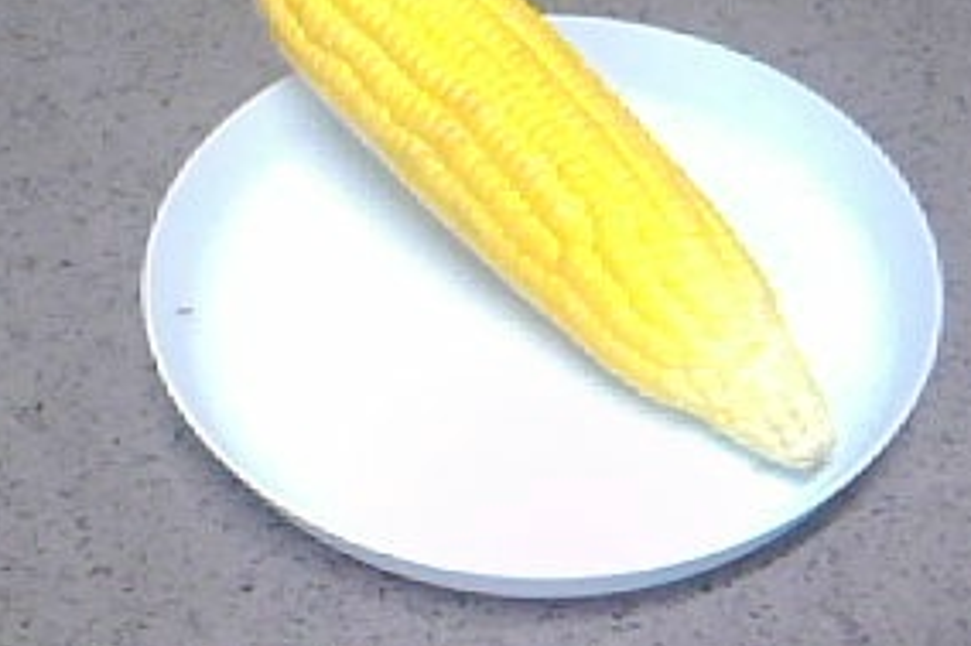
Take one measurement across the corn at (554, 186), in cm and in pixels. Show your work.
Real size ≈ 4.6 cm
Edge pixels: (484, 255), (631, 112)
Apparent size = √((631 − 484)² + (255 − 112)²) = 205 px
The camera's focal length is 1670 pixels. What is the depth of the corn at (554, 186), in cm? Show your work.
Depth = focal length × real size / apparent size = 1670 × 4.6 / 205 = 37.5 cm
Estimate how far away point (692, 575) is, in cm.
36.0
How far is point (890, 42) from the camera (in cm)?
47.3
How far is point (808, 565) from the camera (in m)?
0.362
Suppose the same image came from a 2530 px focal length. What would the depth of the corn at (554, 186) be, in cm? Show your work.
Depth = focal length × real size / apparent size = 2530 × 4.6 / 205 = 56.8 cm
